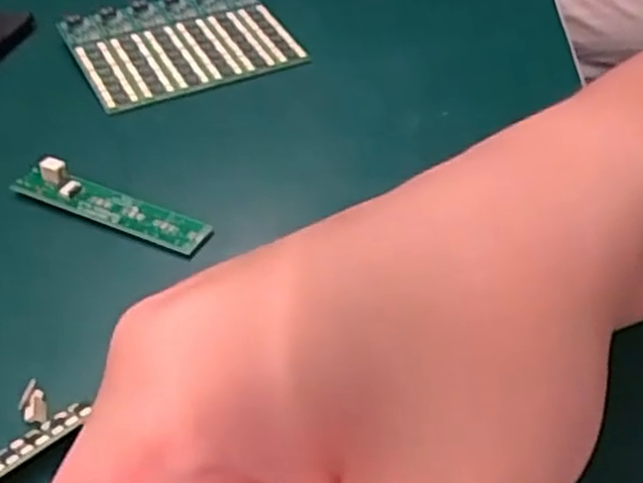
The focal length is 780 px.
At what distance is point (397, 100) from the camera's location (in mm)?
365

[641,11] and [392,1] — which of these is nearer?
[392,1]

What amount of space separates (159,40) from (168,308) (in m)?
0.308

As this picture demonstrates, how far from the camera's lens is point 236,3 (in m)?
0.422

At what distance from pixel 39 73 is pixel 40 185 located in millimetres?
93

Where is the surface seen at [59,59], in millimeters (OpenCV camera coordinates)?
(-130, -90, 388)

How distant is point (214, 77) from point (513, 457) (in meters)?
0.299

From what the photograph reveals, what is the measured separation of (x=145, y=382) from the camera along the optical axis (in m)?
0.107

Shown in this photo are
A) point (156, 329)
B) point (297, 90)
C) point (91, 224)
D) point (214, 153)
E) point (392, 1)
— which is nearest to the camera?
point (156, 329)

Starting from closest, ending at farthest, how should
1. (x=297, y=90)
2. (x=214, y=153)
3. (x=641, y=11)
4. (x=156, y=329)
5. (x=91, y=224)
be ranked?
(x=156, y=329)
(x=91, y=224)
(x=214, y=153)
(x=297, y=90)
(x=641, y=11)

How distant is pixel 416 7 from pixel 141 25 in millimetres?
150

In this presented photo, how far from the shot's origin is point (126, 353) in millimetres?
110

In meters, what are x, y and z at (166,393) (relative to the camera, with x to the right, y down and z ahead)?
(-0.021, 0.020, 0.105)

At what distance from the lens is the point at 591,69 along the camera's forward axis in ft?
3.154

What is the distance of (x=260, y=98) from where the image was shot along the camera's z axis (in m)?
0.368

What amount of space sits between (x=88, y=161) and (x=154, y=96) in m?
0.056

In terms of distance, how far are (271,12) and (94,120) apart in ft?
0.397

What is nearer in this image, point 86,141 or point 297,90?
point 86,141

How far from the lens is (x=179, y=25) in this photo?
0.400 m

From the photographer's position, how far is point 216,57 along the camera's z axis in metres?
0.387

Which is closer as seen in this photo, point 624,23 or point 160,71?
point 160,71

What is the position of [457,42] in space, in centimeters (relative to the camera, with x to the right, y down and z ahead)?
(7.1, -10.3, 40.1)

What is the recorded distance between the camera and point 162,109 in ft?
1.173
